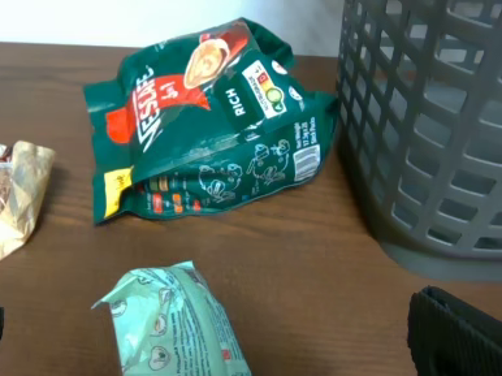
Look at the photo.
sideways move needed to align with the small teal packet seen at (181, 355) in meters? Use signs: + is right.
-0.010
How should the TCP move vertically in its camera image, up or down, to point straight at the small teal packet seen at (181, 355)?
down
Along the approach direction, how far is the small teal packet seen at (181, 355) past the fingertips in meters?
0.069
